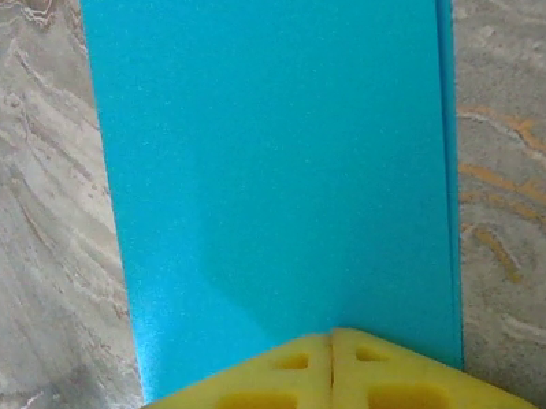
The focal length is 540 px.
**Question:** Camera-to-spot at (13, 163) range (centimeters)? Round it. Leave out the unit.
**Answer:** 20

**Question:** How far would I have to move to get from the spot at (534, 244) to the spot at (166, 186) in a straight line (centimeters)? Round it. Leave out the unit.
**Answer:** 8

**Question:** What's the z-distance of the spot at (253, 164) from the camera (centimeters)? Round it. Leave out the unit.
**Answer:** 10

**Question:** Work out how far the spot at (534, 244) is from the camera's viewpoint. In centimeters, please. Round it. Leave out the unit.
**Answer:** 7

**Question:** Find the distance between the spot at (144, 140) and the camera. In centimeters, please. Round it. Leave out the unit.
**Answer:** 13

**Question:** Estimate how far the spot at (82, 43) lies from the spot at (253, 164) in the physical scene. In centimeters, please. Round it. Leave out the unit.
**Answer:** 7

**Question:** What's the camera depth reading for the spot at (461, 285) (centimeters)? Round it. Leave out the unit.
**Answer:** 8

